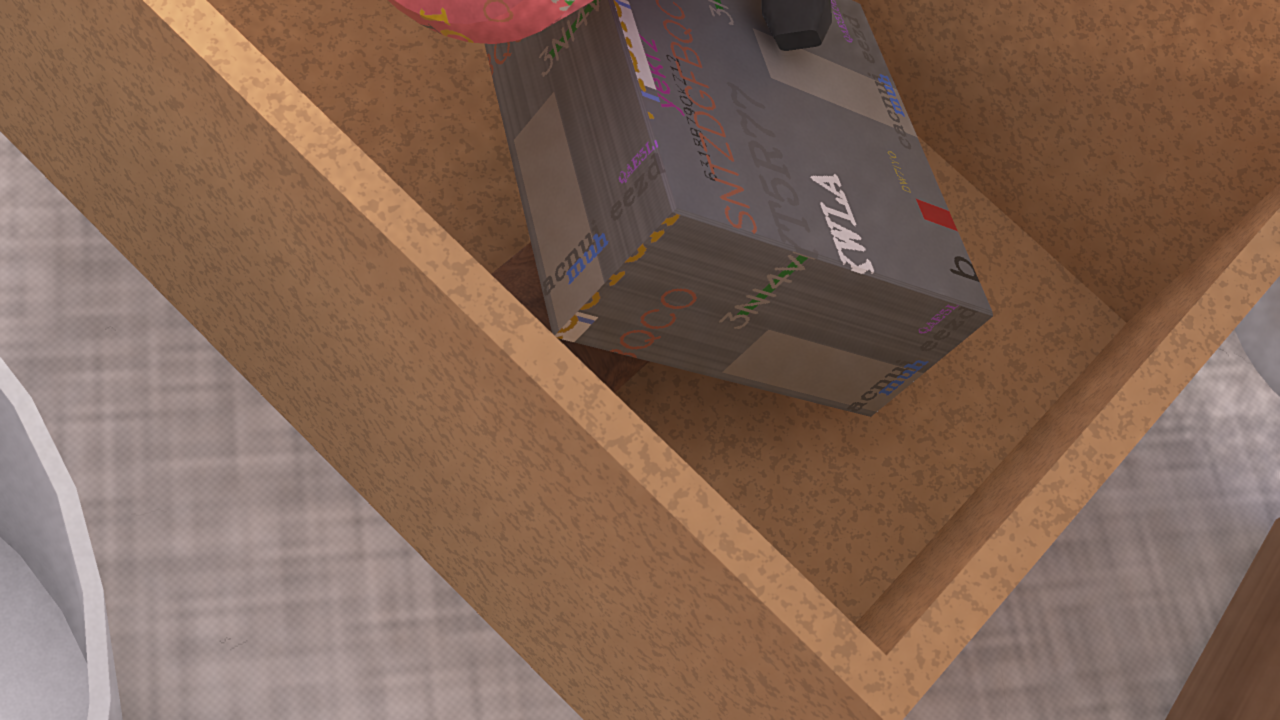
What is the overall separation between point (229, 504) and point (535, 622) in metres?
0.08

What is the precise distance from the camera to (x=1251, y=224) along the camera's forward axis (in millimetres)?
360

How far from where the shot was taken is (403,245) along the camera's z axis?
0.932 ft

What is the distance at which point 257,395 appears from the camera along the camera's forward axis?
39.4cm

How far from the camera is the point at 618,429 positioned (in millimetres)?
278

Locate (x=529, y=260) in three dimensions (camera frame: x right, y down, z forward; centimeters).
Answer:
(-2.6, -2.3, 38.2)

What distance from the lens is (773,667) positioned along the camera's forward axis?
28.4cm

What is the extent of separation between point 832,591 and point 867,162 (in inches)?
4.17

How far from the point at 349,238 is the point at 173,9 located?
5.2 cm

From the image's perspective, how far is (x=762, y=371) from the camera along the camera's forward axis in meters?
0.37

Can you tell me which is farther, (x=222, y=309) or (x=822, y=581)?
(x=822, y=581)

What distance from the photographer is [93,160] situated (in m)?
0.37

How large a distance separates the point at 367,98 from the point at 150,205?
0.09m

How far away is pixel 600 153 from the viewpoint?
34.4 centimetres

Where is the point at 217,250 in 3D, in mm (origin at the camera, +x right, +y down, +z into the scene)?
(-91, -24, 350)

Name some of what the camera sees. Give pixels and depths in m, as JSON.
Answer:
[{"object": "box", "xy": [734, 199], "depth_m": 0.335}]

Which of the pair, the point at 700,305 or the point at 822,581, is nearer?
the point at 700,305
